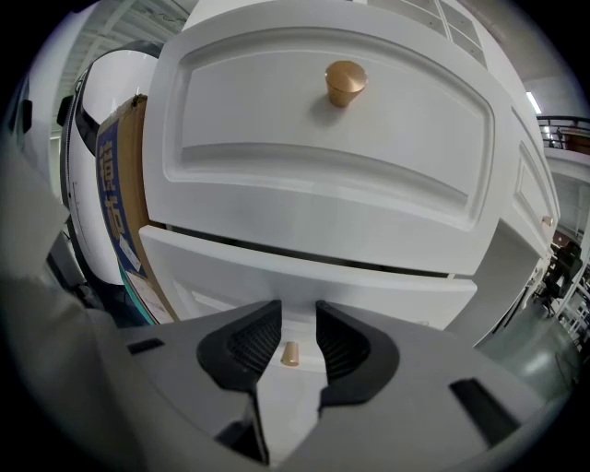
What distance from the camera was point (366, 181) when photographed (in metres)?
0.08

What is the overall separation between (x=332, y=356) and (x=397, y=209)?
4.37 inches

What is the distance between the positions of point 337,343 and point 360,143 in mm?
124

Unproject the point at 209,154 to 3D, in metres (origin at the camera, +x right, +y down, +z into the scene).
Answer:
(-0.066, -0.058, 0.083)

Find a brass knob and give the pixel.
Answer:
(347, 83)

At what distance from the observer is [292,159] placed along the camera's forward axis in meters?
0.08

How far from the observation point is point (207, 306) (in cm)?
12.6

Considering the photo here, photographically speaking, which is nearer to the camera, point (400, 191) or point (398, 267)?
point (400, 191)

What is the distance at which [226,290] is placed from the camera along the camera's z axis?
0.377ft

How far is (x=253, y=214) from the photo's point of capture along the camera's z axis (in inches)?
3.73

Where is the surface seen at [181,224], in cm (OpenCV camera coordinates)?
(-11.1, -0.9, 10.7)

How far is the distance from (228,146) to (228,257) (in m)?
0.08

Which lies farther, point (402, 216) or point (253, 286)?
point (253, 286)

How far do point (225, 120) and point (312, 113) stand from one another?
0.189ft

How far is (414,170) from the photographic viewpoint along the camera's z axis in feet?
0.23

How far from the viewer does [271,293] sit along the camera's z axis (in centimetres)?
10.7

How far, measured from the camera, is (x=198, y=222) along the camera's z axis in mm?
103

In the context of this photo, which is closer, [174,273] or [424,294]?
[424,294]
